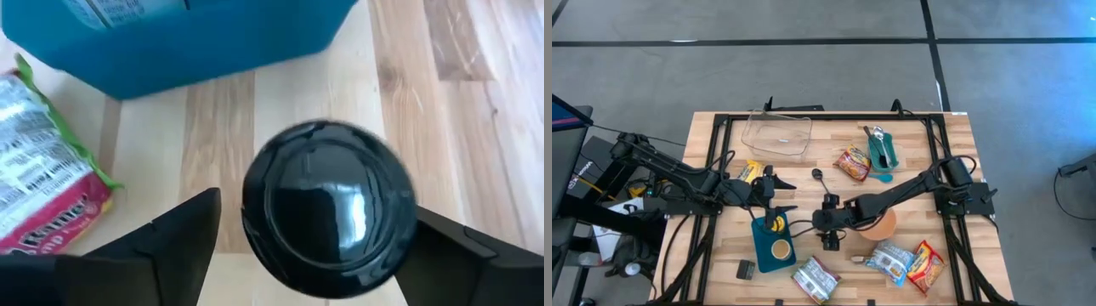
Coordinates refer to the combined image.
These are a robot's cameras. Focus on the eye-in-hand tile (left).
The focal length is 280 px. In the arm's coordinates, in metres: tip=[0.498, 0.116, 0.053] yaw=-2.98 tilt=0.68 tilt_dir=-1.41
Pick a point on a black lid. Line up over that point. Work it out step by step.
Black lid: pixel (328, 220)
Spot straight below the gripper: (298, 201)
Error right in the picture ≈ 0.002 m
Error up in the picture ≈ -0.012 m
Picture right, in the arm's axes = (cos(yaw), sin(yaw)) = (cos(-2.98), sin(-2.98)) = (-0.987, -0.161)
Picture up, in the arm's axes = (-sin(yaw), cos(yaw)) = (0.161, -0.987)
Move = error right × picture right + error up × picture up = 0.002 × (-0.987, -0.161) + (-0.012) × (0.161, -0.987) = (-0.004, 0.012) m
New position = tip + move = (0.498, 0.116) + (-0.004, 0.012) = (0.494, 0.128) m
Distance to move = √((-0.004)² + 0.012²) = 0.013 m
Lined up already (within 0.02 m)? 0.013 < 0.02, so yes
